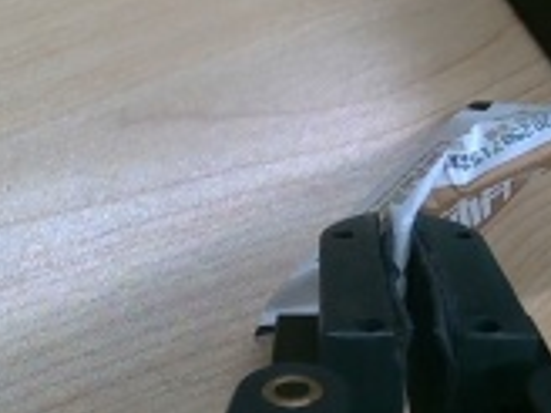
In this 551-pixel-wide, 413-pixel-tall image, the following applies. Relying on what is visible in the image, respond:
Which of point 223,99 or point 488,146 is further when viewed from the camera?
point 223,99

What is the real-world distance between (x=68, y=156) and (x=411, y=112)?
0.225ft

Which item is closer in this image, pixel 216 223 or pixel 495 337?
pixel 495 337

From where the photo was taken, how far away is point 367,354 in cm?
7.7

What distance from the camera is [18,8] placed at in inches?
5.87

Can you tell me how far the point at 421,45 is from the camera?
0.158 metres

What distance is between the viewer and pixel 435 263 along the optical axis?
0.092 metres

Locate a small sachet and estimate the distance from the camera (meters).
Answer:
(502, 149), 0.114 meters

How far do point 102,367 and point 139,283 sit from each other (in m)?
0.016

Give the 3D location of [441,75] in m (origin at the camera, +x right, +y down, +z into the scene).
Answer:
(0.036, -0.028, 0.156)

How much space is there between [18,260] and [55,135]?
2.5cm

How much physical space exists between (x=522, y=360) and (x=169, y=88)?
9.5 cm

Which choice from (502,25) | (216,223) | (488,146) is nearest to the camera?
(488,146)

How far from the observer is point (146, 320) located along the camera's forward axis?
5.11 inches

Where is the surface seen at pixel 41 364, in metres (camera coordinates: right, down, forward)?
(-0.039, 0.027, 0.125)

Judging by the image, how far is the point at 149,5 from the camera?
6.02 inches

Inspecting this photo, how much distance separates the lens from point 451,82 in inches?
6.12

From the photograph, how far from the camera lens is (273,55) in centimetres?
15.2
